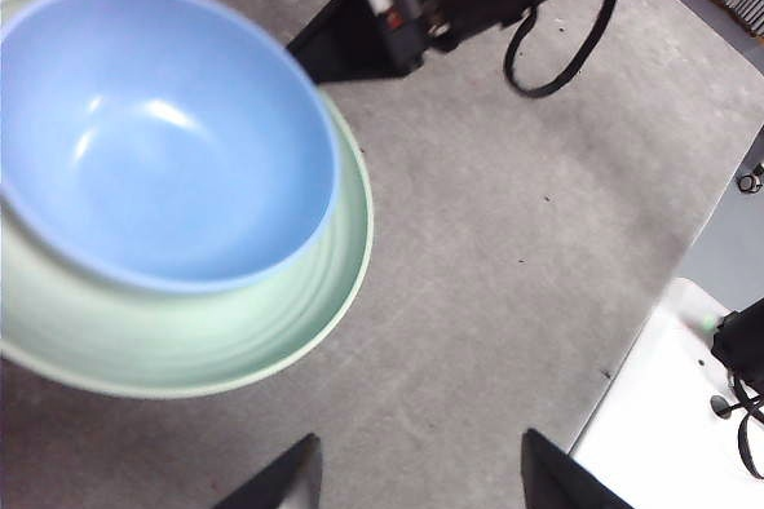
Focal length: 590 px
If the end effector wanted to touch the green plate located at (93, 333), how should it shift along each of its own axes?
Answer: left by 14.0 centimeters, down by 2.7 centimeters and forward by 12.5 centimeters
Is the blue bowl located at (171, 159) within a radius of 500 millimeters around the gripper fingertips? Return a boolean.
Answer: true
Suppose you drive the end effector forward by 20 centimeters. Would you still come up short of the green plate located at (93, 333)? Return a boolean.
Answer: false
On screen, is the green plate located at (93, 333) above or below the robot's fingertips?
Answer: above
